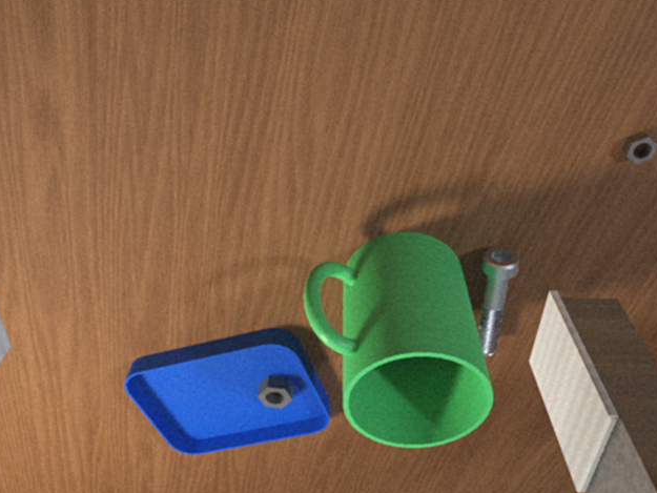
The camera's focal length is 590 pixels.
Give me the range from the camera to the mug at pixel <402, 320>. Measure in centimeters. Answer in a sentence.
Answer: From the lens, the mug at pixel <402, 320> is about 35 cm away.
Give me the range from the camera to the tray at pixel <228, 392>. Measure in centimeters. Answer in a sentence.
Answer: From the lens, the tray at pixel <228, 392> is about 52 cm away.
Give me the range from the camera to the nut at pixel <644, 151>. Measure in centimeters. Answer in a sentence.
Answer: From the lens, the nut at pixel <644, 151> is about 37 cm away.
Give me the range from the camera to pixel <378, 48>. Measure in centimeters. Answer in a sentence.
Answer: From the lens, pixel <378, 48> is about 34 cm away.
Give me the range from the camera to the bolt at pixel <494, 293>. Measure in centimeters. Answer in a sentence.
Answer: From the lens, the bolt at pixel <494, 293> is about 42 cm away.
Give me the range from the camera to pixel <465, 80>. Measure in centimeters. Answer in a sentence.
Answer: From the lens, pixel <465, 80> is about 35 cm away.
